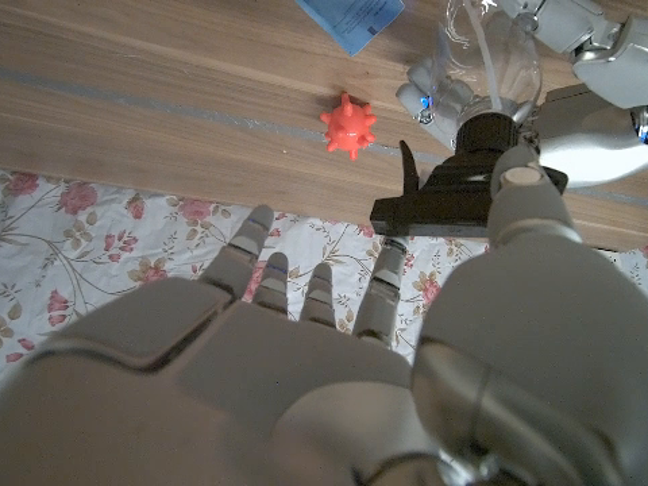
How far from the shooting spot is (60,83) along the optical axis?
1.278 ft

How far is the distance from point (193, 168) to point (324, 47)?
0.322m

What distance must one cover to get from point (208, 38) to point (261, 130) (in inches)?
4.91

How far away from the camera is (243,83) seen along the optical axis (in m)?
0.359

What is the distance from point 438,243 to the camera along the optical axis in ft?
2.358

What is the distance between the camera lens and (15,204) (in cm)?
59.2

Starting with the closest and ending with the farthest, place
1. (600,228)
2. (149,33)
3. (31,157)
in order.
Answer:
(149,33)
(31,157)
(600,228)

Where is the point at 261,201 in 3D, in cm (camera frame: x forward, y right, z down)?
(62.6, -12.4, -7.6)

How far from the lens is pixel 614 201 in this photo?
20.08 inches

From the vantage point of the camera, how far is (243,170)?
0.528 metres

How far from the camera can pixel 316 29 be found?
11.49 inches

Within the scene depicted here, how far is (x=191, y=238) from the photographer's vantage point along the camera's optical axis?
24.97 inches

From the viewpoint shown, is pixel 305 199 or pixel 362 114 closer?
pixel 362 114

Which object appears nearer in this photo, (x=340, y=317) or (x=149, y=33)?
(x=149, y=33)

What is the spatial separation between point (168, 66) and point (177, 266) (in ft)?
1.197

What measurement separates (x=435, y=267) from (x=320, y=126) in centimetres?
44.7

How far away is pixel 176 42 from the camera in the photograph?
0.323 metres

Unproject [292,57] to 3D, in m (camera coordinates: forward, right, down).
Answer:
(0.323, -0.031, -0.178)

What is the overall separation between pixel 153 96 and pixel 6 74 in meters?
0.157

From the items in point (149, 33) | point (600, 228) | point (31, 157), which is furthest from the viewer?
point (600, 228)

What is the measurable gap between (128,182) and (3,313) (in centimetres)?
27.7

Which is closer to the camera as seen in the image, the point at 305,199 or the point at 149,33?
the point at 149,33

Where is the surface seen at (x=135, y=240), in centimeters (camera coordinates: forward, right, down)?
(61.6, -36.0, -0.2)
